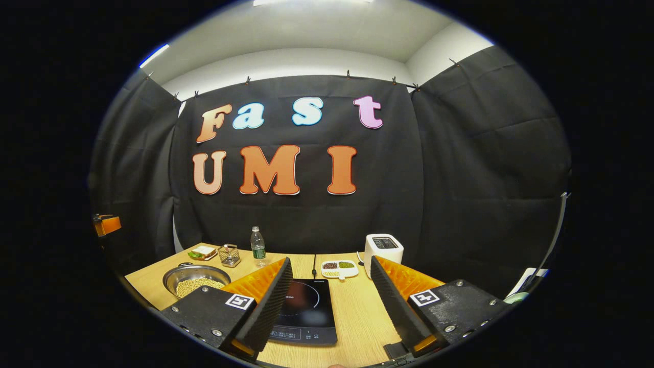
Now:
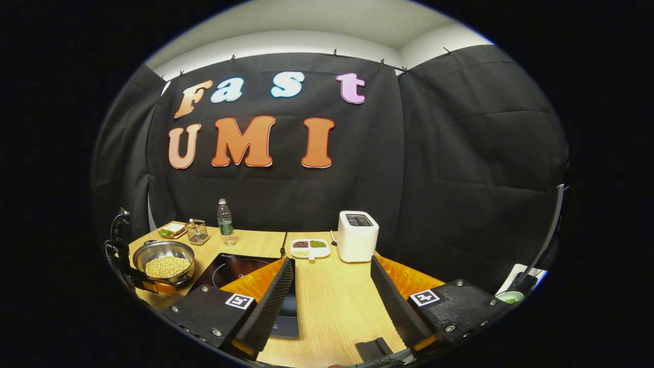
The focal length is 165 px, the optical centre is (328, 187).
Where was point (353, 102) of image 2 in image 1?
[372, 127]
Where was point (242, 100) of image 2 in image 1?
[265, 127]
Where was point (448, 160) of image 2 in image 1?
[464, 179]
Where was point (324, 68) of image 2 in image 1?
[340, 92]
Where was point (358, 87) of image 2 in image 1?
[375, 110]
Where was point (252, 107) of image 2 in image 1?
[276, 135]
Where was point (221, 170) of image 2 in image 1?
[250, 198]
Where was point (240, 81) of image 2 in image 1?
[260, 106]
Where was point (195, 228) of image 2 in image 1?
[228, 252]
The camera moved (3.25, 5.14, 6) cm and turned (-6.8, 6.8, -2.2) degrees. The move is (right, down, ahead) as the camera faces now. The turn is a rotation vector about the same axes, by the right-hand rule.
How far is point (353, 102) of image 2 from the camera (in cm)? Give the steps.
In image 1: (372, 127)
Lens distortion: too large to triangulate
Depth ≈ 91.0 cm
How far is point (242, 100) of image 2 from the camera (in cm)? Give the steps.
In image 1: (265, 127)
Lens distortion: too large to triangulate
Depth ≈ 77.4 cm
